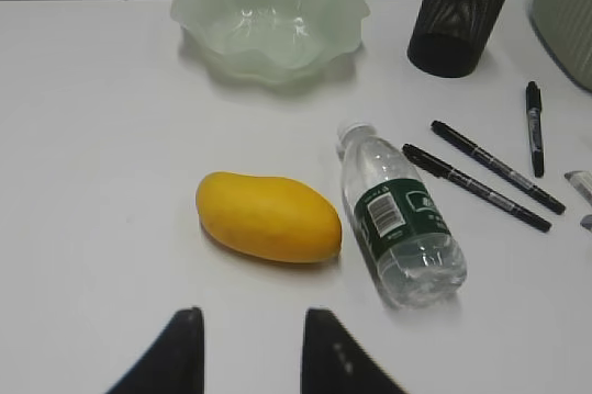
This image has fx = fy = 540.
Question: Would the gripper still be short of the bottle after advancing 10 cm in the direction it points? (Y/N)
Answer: Y

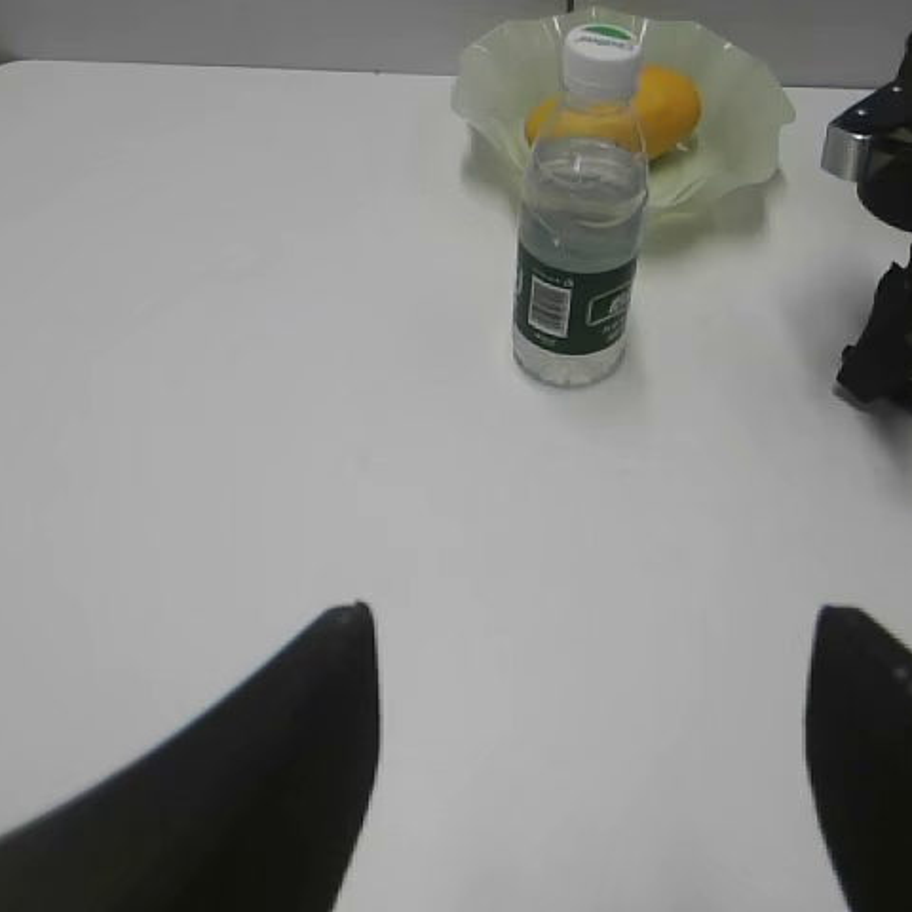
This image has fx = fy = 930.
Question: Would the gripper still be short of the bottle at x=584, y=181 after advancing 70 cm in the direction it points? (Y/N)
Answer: N

